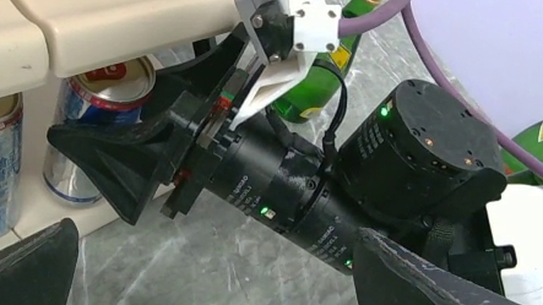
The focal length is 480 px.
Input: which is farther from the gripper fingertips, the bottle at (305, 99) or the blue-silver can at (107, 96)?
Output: The bottle
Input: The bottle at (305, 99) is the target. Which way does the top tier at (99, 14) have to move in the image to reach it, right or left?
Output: Right
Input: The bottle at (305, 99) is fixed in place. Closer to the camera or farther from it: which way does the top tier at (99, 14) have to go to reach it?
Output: Farther
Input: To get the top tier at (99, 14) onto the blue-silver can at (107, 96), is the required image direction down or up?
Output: Down
